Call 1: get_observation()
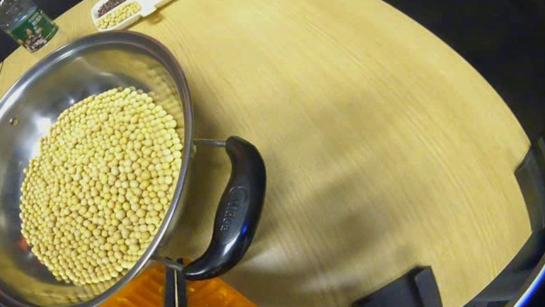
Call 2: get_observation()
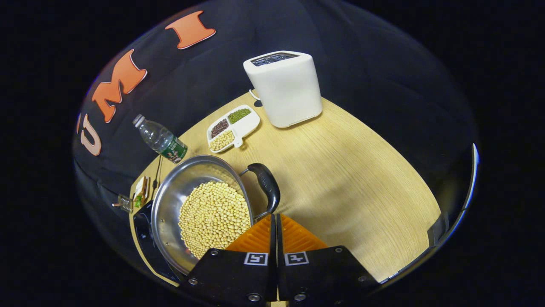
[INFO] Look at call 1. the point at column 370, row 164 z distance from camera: 18 centimeters
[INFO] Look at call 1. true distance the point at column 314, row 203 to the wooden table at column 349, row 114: 8 centimeters
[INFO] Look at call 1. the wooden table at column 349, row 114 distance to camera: 20 centimeters
